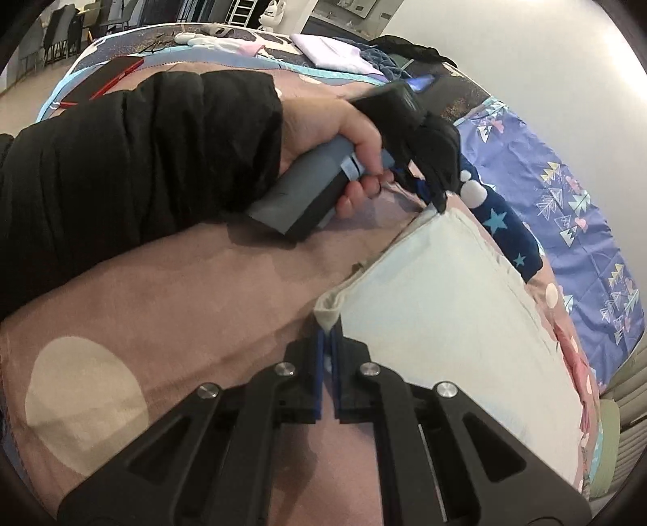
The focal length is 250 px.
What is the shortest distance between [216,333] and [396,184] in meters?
0.24

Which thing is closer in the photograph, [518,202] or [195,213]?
[195,213]

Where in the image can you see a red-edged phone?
(109, 77)

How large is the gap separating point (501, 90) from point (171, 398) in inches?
60.77

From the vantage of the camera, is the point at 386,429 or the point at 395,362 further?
the point at 395,362

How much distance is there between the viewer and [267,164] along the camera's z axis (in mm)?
124

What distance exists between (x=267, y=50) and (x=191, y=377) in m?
0.74

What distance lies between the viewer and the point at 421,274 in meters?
0.18

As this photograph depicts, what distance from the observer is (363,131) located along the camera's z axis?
0.458 ft

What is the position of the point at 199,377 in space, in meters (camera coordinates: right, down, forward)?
(-0.056, 0.054, 0.092)

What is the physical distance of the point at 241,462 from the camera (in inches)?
1.57

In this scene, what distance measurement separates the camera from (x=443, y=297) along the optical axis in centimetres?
17.8

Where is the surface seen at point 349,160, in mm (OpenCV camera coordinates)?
(16, -61, 148)

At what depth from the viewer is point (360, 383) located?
0.239 feet

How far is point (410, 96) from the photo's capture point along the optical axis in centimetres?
12.5

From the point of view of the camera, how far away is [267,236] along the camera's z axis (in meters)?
0.15

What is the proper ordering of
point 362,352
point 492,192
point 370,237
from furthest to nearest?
1. point 492,192
2. point 370,237
3. point 362,352

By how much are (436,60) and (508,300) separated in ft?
4.37
